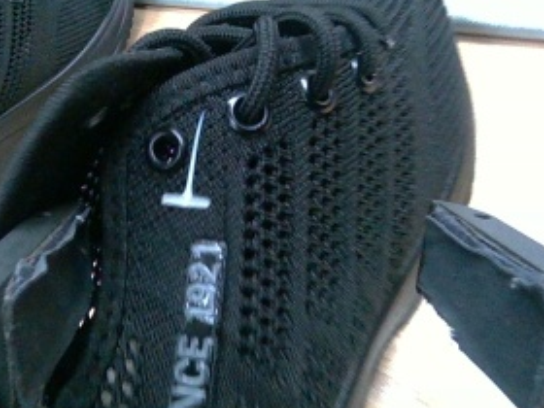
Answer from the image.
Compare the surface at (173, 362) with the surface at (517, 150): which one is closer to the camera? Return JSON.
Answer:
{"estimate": "surface at (173, 362)"}
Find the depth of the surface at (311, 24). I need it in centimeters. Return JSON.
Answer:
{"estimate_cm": 10.2}
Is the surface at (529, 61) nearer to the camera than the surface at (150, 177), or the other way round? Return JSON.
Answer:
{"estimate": "surface at (150, 177)"}
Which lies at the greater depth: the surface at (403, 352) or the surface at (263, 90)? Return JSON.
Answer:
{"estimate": "surface at (403, 352)"}
